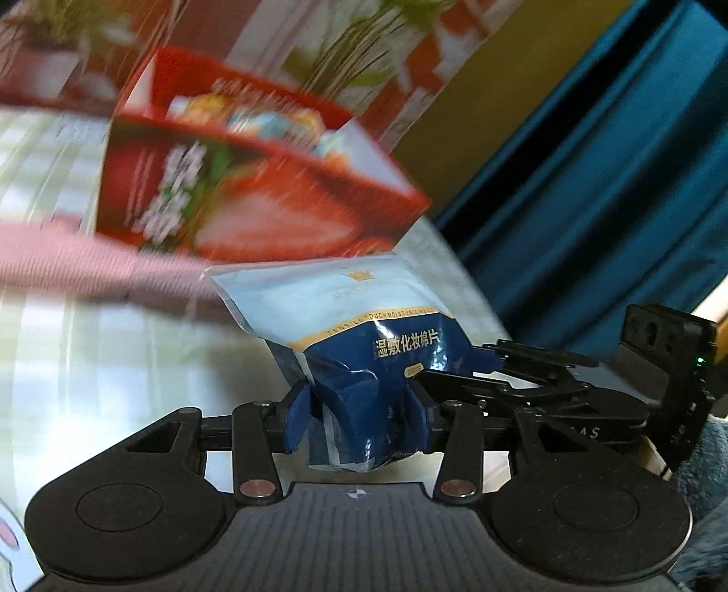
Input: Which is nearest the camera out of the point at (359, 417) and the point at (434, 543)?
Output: The point at (434, 543).
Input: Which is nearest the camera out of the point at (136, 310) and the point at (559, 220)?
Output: The point at (136, 310).
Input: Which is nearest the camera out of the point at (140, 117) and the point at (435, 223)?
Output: The point at (140, 117).
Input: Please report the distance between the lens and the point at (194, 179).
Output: 20.4 cm.
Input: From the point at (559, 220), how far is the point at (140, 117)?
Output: 66.4 cm.
